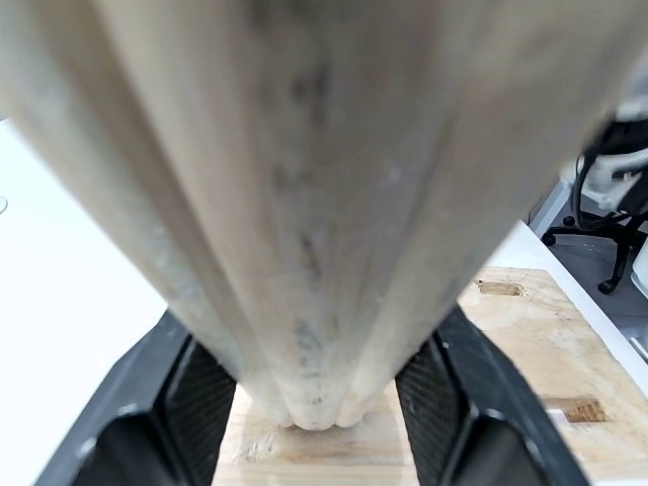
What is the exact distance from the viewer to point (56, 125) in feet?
0.31

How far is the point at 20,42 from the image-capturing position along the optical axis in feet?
0.27

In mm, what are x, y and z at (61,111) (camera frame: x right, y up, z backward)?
(-80, 45, -92)

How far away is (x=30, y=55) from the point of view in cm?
8.5

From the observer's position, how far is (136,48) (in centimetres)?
8.3

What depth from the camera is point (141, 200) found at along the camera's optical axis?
111 millimetres

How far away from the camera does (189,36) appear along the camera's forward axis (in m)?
0.08

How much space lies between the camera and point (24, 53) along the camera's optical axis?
0.09m

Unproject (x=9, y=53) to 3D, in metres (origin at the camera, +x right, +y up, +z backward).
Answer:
(-0.091, 0.060, -0.085)

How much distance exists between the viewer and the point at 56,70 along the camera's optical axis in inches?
3.42

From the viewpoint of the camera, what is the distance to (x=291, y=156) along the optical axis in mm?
97

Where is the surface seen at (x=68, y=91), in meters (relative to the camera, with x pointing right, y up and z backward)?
(-0.075, 0.049, -0.089)
